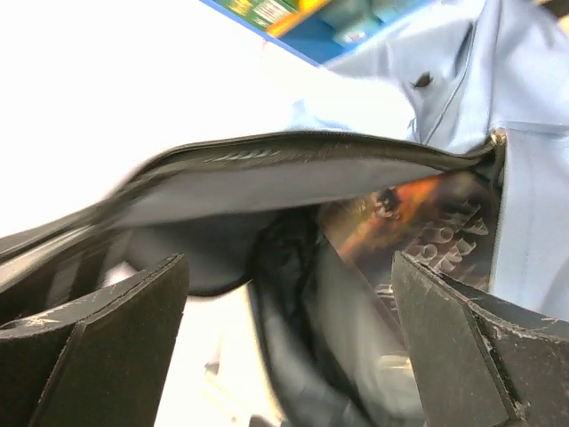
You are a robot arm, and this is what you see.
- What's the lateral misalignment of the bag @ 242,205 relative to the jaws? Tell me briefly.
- My estimate is 0.026 m left.
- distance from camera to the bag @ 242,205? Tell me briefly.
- 0.196 m or so.
